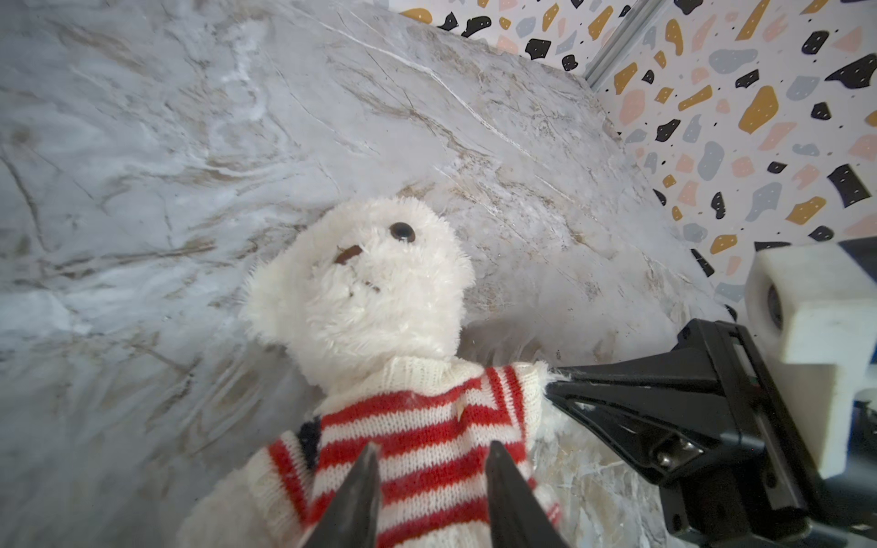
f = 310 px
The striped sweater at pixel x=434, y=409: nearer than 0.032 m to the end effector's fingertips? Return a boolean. False
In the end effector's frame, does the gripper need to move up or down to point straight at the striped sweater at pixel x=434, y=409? Down
